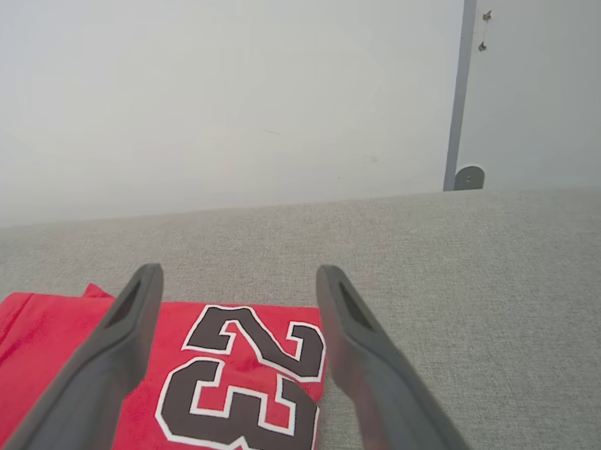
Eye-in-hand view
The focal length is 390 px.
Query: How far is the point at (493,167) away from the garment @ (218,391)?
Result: ~61.4 cm
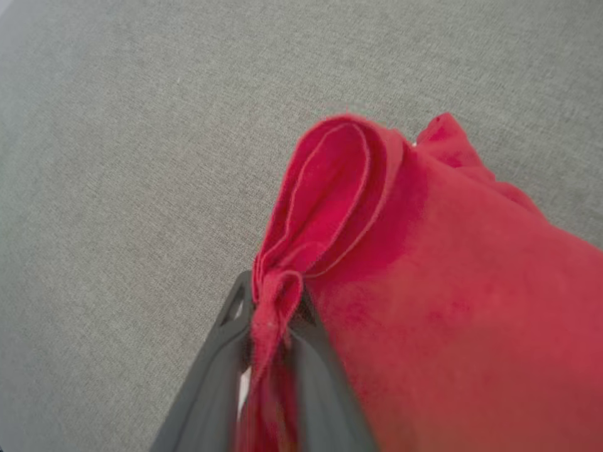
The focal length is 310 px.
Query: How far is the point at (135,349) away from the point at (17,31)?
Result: ~39.4 cm
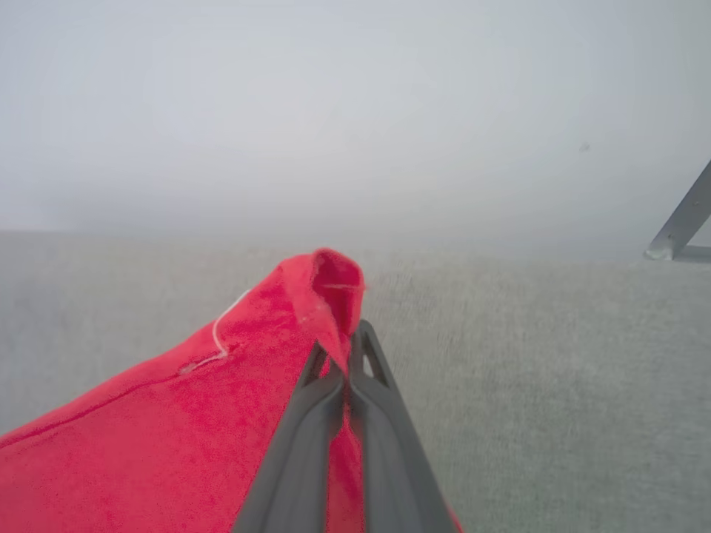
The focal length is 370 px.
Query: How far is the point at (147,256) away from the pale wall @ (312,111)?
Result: ~21.1 cm
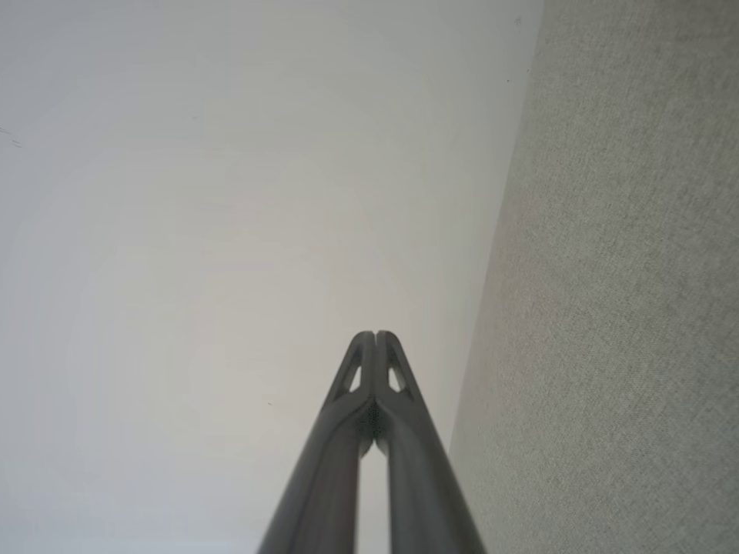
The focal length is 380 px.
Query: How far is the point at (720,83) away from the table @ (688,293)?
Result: ~7.4 cm
